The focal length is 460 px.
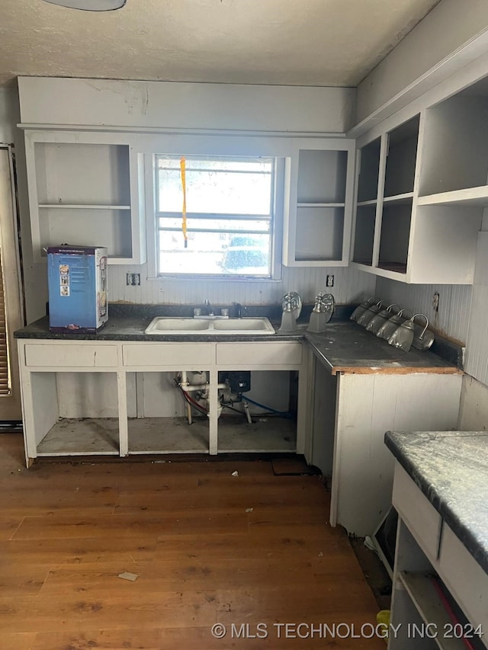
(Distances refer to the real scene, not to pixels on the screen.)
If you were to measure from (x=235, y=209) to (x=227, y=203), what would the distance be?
0.25 ft

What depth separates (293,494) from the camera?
8.79 feet

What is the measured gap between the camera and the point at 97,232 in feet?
10.8

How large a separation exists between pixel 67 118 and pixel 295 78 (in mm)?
1441

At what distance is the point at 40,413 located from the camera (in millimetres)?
3133

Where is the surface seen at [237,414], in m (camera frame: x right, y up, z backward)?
(-0.05, -0.71, -3.62)

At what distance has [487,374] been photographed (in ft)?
6.57

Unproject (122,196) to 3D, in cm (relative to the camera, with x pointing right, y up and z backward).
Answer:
(-87, 91, -327)

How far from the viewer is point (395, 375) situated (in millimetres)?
2199

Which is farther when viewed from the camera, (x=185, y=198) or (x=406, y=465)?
(x=185, y=198)

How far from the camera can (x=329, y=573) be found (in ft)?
6.73

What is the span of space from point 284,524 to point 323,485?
19.0 inches

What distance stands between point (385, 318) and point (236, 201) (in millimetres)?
1360

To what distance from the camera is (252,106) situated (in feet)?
9.59

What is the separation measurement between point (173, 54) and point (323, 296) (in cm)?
171

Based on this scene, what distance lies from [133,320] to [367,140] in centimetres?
195

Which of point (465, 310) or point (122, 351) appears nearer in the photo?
point (465, 310)

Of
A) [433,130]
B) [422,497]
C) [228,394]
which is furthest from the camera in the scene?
[228,394]

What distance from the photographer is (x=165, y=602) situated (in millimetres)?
1891

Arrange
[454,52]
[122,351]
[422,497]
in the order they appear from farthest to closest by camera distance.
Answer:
[122,351]
[454,52]
[422,497]

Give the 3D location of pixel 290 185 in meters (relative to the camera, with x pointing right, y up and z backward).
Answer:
(0.31, 0.94, -3.08)

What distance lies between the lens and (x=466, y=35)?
1.62 meters

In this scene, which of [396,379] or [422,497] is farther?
[396,379]
